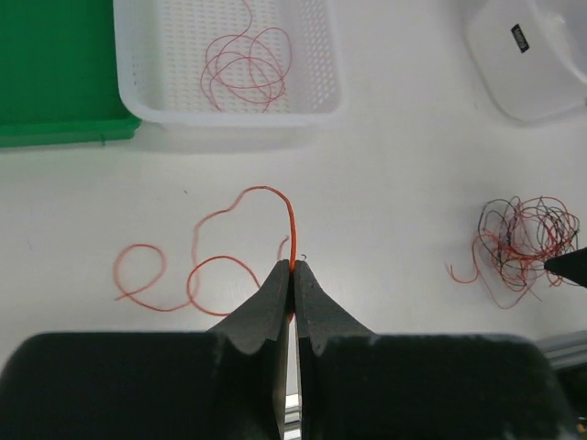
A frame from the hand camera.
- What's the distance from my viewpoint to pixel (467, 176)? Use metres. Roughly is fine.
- It's about 0.60 m away.
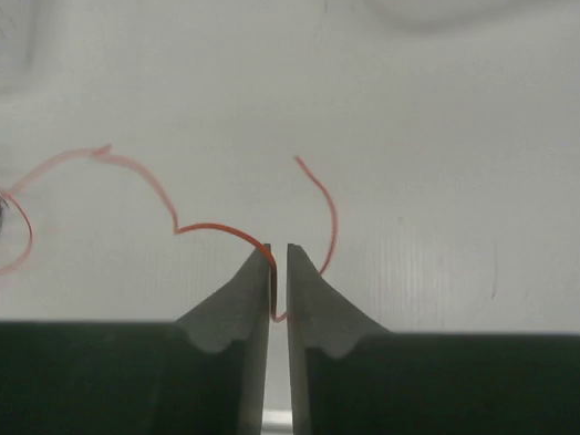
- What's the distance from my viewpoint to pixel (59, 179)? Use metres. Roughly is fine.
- It's about 0.51 m away.
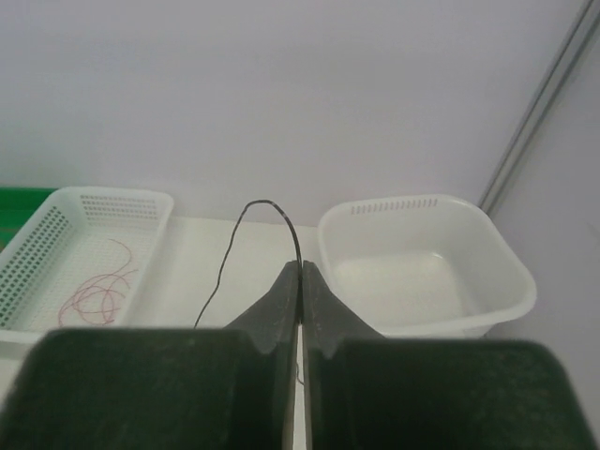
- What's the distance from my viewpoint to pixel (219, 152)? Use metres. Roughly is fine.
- It's about 0.75 m away.
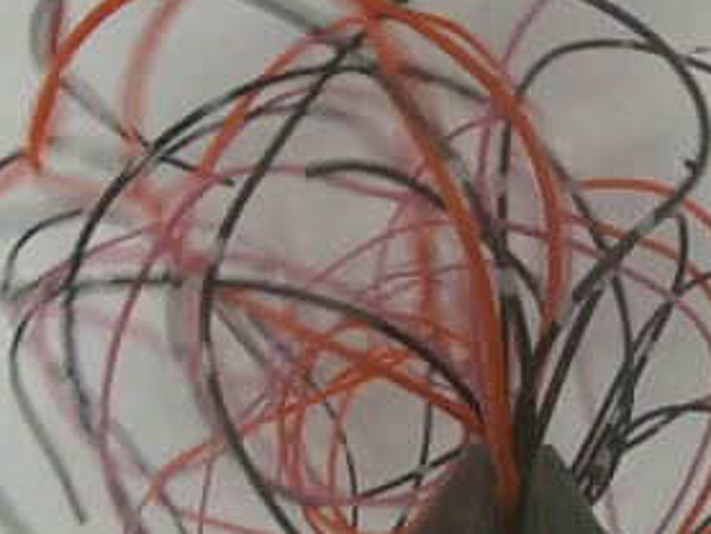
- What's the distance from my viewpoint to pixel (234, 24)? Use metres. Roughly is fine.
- It's about 0.27 m away.
